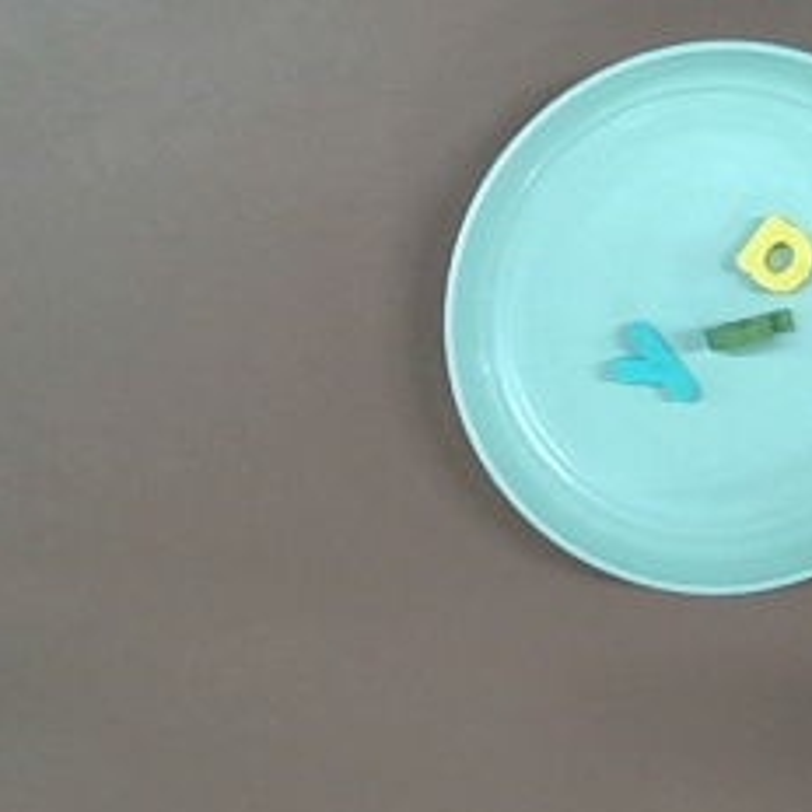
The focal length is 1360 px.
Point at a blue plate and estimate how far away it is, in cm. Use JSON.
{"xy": [624, 201], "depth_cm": 49.5}
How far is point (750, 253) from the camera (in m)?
0.50
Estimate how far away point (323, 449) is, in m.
0.52
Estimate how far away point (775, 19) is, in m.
0.49
